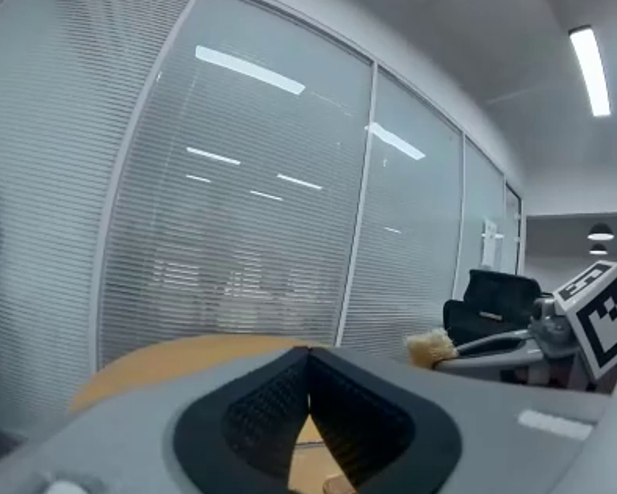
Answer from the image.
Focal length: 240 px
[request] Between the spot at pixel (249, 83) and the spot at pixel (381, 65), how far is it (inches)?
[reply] Best guess: 38.4 in.
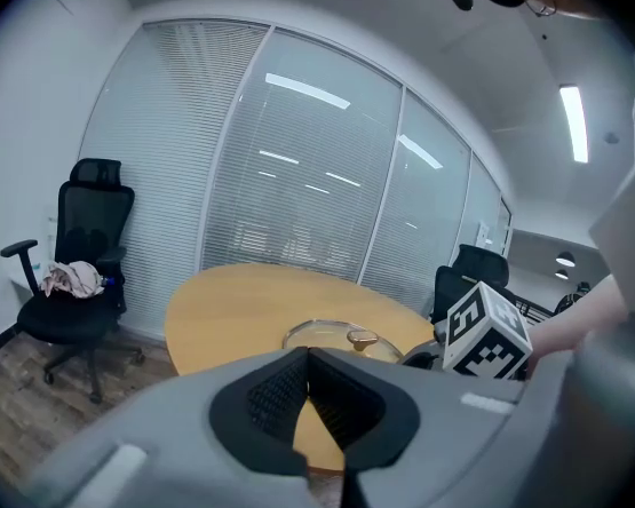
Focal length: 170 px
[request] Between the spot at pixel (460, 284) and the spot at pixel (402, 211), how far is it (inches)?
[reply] Best guess: 27.7 in.
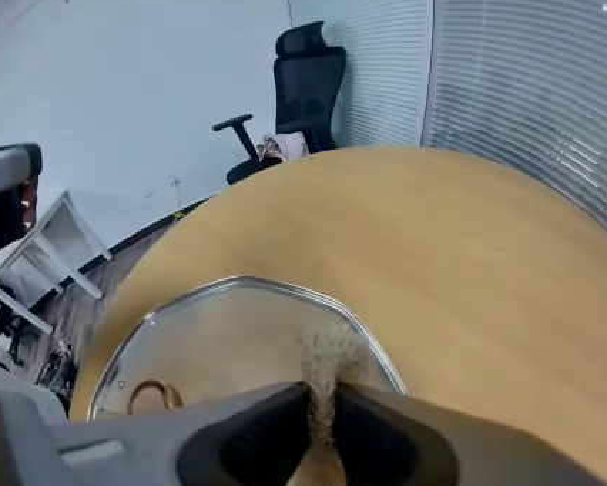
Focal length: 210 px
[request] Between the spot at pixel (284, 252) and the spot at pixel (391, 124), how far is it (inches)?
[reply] Best guess: 36.9 in.
